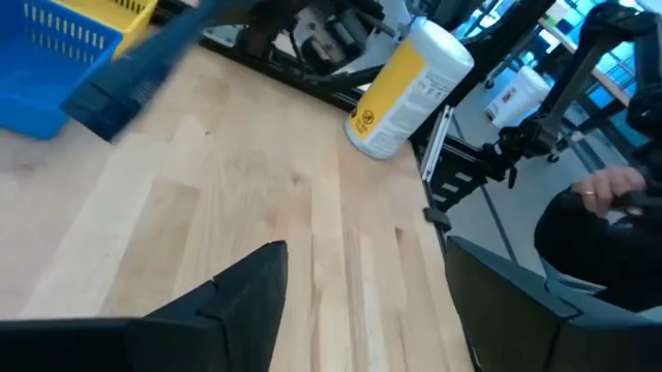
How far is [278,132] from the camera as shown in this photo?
1.661ft

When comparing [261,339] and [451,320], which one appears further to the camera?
[451,320]

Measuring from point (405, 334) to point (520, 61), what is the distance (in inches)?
188.73

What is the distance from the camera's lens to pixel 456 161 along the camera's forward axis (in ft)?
2.463

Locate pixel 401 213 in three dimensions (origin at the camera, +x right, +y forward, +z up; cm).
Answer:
(11.0, 54.1, -3.9)

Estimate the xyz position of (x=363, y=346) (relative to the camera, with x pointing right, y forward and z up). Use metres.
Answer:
(0.032, 0.360, -0.170)

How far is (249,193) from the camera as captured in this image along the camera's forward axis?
0.408m

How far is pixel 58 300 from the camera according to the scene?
25.2cm

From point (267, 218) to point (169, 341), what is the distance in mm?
359

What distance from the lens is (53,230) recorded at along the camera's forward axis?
10.92 inches

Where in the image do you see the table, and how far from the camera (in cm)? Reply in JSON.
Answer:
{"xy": [207, 207], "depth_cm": 36.7}

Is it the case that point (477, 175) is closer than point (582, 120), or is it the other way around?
point (477, 175)

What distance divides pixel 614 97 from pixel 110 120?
176.71 inches

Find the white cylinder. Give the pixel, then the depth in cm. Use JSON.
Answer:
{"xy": [402, 88], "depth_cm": 50.2}

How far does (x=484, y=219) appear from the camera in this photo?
7.862 feet

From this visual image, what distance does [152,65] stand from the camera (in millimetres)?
168

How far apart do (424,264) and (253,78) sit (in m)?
0.404

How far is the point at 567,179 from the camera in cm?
370.6

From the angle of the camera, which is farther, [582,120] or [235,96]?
[582,120]
